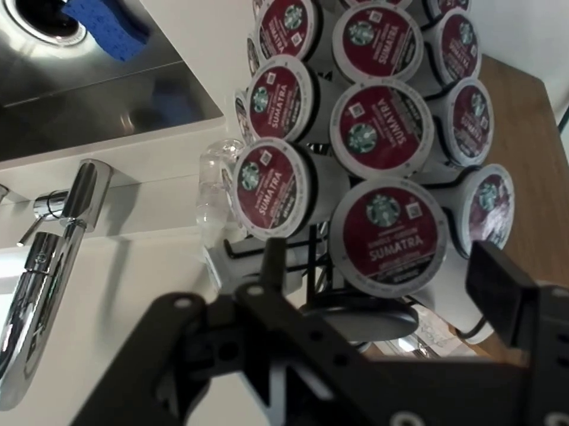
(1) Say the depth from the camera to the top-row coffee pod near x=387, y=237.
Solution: Estimated at 17.4 cm.
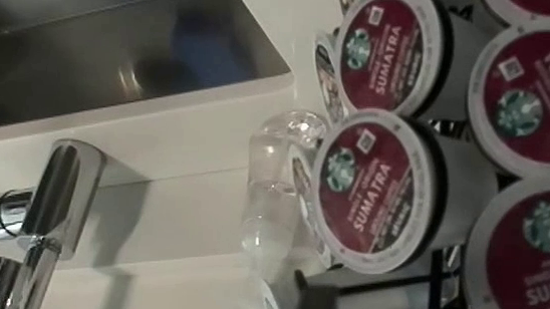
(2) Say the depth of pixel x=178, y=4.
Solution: Estimated at 85.5 cm.
